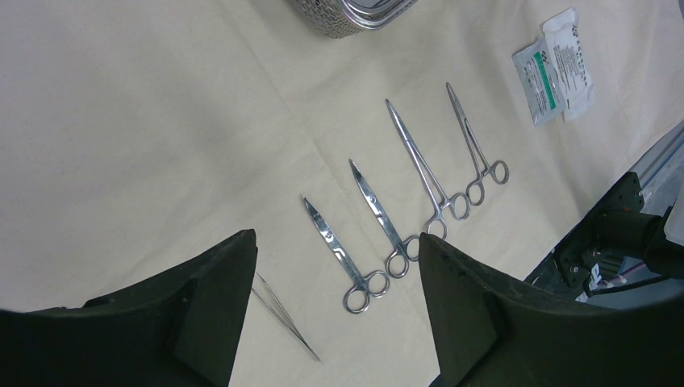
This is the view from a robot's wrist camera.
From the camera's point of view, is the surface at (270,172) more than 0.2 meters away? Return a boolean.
True
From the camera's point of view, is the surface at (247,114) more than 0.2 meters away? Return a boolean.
True
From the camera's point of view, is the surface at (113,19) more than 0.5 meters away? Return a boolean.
False
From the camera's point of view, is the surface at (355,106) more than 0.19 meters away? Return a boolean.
True
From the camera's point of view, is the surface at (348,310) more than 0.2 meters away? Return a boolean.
True
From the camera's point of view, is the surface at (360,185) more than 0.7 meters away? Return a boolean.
False
